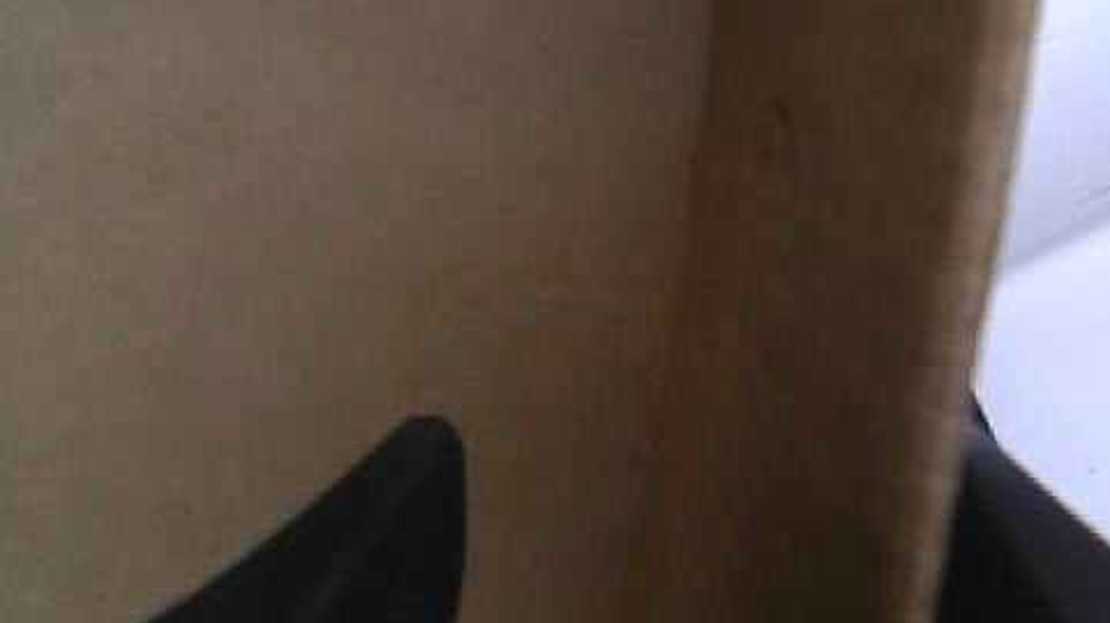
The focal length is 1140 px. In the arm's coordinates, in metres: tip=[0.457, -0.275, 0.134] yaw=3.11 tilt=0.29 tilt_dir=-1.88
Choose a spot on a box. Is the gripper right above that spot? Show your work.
Box: at (531, 77)
Going straight down, the gripper lands at: (657, 380)
Gap right in the picture ≈ -0.019 m
Gap up in the picture ≈ 0.046 m
Picture right, in the arm's axes = (cos(yaw), sin(yaw)) = (cos(3.11), sin(3.11)) = (-1.000, 0.032)
Picture up, in the arm's axes = (-sin(yaw), cos(yaw)) = (-0.032, -1.000)
Move = gap right × picture right + gap up × picture up = -0.019 × (-1.000, 0.032) + 0.046 × (-0.032, -1.000) = (0.018, -0.047) m
Goal = tip + move = (0.457, -0.275) + (0.018, -0.047) = (0.475, -0.322) m
Distance to move = √(0.018² + (-0.047)²) = 0.050 m
Lined up (within 0.02 m)? 0.050 ≥ 0.02, so no
